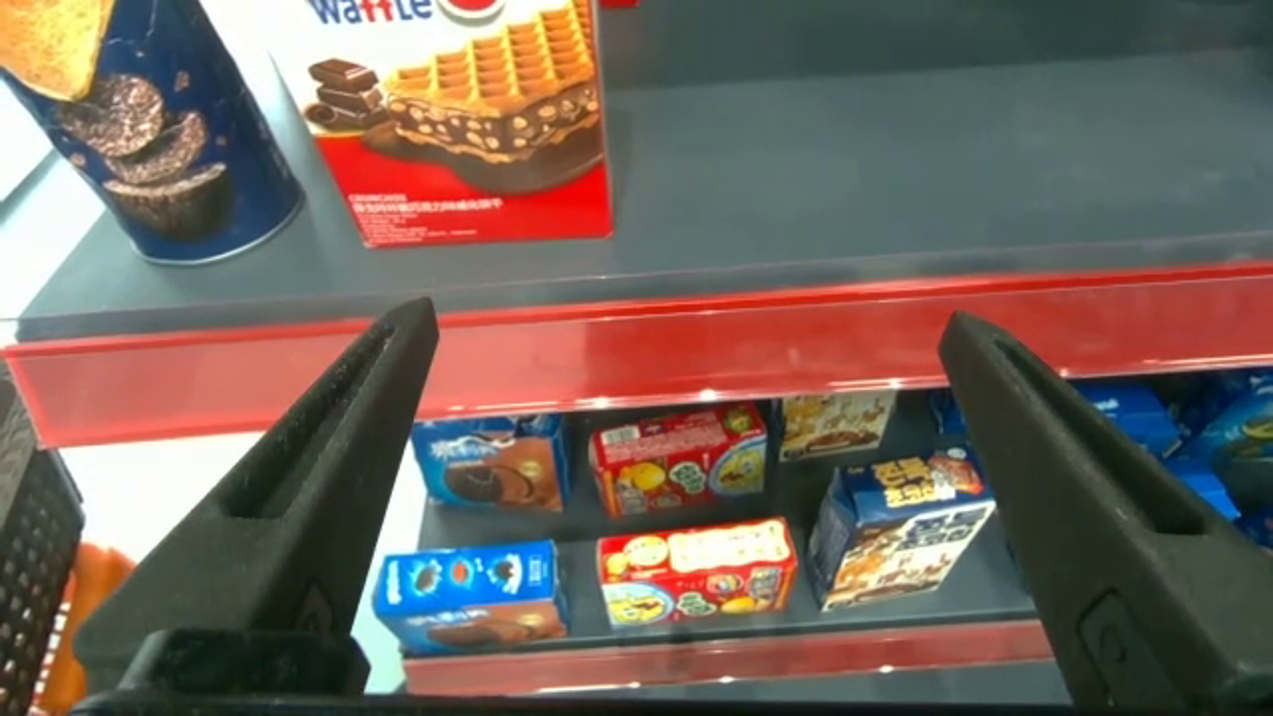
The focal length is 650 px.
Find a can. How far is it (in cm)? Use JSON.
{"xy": [122, 72], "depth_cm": 18.9}
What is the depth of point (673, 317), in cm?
22.6
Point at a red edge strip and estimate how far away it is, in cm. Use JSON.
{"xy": [1001, 643], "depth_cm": 55.8}
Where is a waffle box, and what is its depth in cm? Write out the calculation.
Position in the image: (444, 88)
Endpoints: (306, 125), (602, 112)
Size in the image = √((602 − 306)² + (125 − 112)²) = 296 px
True size ≈ 9.4 cm
Distance = focal length × true size ÷ size in the image = 650 × 9.4 ÷ 296 = 20.6 cm
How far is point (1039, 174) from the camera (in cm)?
25.6
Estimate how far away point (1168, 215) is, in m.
0.237
